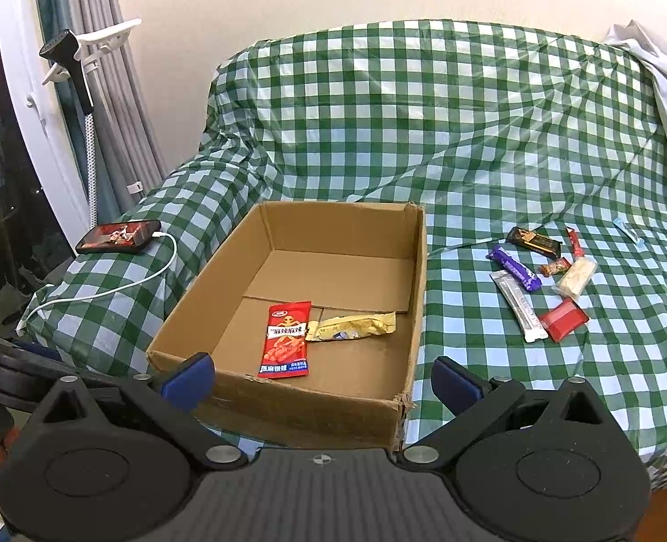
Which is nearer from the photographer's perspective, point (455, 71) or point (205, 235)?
point (205, 235)

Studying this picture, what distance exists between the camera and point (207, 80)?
0.87 metres

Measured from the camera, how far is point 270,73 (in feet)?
2.33

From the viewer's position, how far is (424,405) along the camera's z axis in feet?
1.23

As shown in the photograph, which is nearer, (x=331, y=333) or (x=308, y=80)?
(x=331, y=333)

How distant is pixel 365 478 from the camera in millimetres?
50

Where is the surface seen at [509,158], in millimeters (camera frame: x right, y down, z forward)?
(388, -247, 639)

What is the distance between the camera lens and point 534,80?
58.8 cm

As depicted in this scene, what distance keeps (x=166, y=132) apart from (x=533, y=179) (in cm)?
113.4

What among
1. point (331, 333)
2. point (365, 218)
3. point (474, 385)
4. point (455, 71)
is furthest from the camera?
point (455, 71)

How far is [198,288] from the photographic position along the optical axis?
41.5cm

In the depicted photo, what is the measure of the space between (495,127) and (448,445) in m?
0.73

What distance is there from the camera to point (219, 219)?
0.62m

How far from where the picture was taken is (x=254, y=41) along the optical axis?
30.38 inches

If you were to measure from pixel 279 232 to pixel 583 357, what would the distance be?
0.54 metres

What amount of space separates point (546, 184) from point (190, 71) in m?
1.05

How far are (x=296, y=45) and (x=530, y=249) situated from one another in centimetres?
69.2

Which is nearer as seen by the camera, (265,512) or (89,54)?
(265,512)

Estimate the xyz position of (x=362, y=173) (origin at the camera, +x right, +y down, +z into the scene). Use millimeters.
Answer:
(68, -226, 759)

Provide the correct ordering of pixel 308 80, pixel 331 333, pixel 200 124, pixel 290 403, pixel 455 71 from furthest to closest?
pixel 200 124
pixel 308 80
pixel 455 71
pixel 331 333
pixel 290 403

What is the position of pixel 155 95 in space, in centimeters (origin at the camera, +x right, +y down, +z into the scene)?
(-60.9, -61.1, 92.7)

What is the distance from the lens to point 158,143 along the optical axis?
41.00 inches

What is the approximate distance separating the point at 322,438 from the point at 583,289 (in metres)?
0.48
